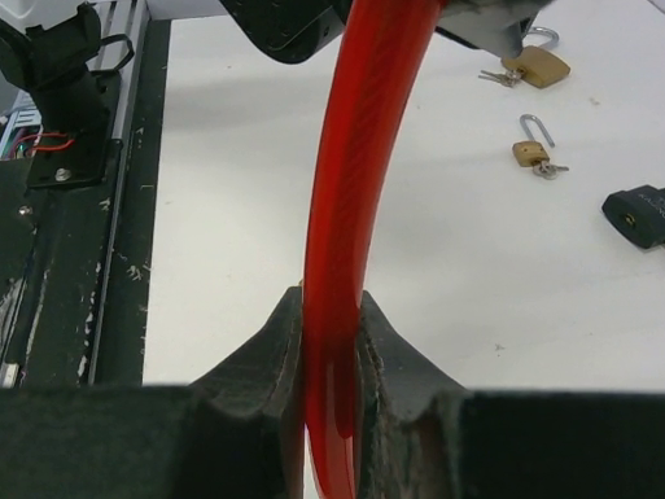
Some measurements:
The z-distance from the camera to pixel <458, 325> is 39.7cm.
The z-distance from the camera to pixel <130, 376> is 37.6cm.
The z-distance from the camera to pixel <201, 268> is 43.3cm.
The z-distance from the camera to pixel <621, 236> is 45.5cm.
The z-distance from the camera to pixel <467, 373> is 37.2cm.
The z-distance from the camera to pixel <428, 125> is 55.5cm.
